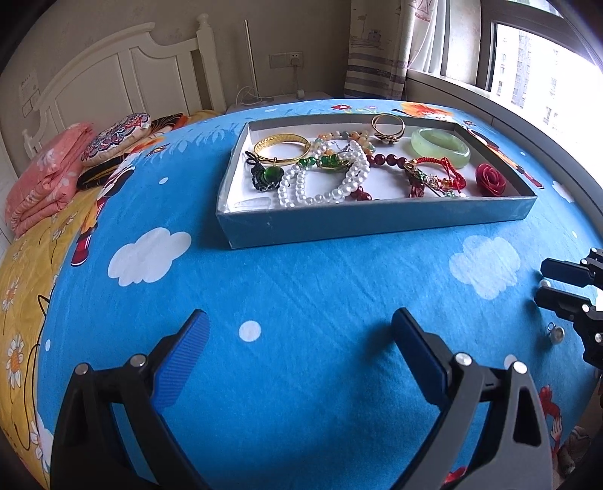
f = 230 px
Q1. Along the viewing direction, how far away is point (x=334, y=409), in inches? Format: JSON
A1. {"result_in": 3.5}

Q2. 3 inches — is point (x=487, y=166) closer than that to the camera? Format: JSON
A2. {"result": false}

Q3. Find the distance between point (x=225, y=438) and the camera. I need it in inches. Format: JSON
A3. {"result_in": 3.2}

